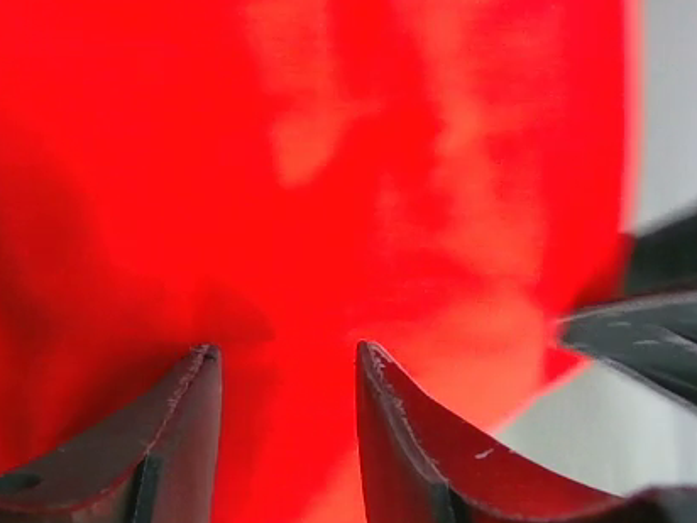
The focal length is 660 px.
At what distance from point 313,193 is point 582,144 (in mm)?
141

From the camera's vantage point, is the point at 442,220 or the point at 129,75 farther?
the point at 442,220

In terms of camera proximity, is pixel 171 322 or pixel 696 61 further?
pixel 696 61

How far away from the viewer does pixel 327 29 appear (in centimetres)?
17.0

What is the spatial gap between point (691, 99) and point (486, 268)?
0.975 ft

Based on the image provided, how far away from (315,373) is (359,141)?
6.5 centimetres

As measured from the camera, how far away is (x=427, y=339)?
214 millimetres

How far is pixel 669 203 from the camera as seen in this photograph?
44.2 centimetres

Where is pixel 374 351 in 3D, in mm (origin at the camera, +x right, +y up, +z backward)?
(5, -19, -139)

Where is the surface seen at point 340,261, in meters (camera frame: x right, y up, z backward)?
(-0.002, 0.000, -0.183)

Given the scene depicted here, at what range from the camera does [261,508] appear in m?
0.169

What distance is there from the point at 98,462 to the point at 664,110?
0.417 m

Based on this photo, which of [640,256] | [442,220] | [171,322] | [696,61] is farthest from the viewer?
[696,61]

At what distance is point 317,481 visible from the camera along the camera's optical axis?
7.20 inches

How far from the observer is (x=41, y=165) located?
12.1 cm

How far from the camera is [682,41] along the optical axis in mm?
426

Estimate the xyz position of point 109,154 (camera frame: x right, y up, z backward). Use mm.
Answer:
(-49, 22, -131)

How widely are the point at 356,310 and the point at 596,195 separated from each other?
0.137 meters

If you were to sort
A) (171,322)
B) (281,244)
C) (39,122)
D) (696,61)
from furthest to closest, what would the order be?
(696,61), (281,244), (171,322), (39,122)

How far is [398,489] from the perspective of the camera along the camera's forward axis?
0.285 feet

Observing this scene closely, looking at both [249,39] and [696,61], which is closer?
[249,39]

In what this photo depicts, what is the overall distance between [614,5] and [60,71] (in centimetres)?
22.4

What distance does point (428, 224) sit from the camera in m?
0.210
